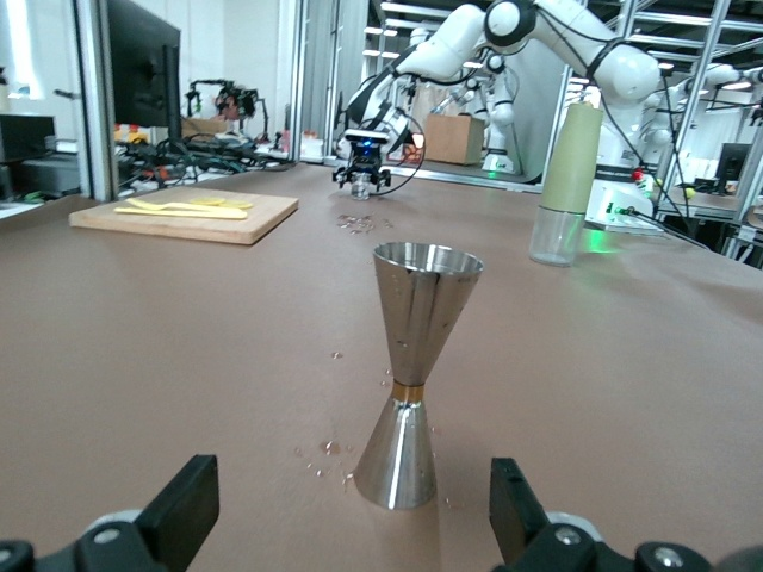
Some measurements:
The jigger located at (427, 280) appears at a camera distance of 7 inches.
Relative to the jaws, the side-to-side position of the jigger is 1 inch to the right.
